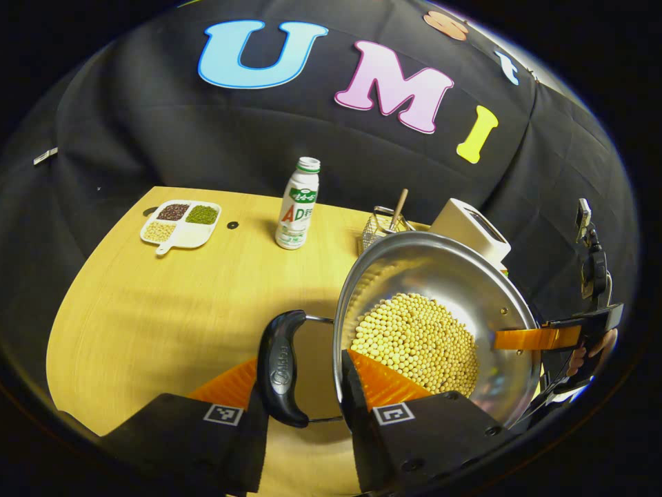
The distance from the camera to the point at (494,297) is 9 inches.
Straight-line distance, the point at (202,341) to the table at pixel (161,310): 4 inches.
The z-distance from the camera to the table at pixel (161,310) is 10 inches.
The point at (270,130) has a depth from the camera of 20 inches.
